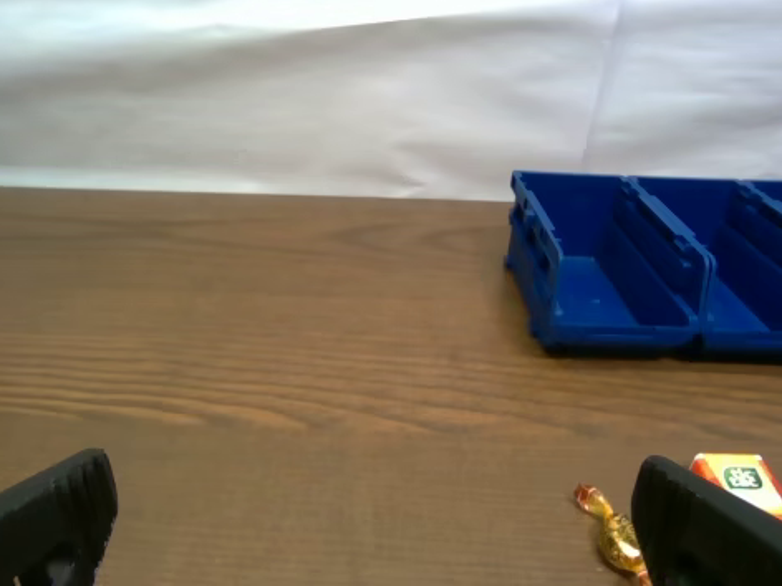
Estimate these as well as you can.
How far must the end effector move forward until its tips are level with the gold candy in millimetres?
106 mm.
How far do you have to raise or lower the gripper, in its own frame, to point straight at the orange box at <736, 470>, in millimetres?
134 mm down.
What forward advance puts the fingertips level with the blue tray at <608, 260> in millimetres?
367 mm.
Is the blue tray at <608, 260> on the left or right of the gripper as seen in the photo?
Right.
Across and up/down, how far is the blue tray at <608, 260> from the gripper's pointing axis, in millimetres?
189 mm right and 110 mm down.
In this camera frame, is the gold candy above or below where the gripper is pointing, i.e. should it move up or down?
Down.
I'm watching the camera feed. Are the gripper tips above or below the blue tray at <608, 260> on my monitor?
Below.
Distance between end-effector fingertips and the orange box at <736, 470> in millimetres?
271 mm.
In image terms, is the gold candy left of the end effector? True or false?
False.
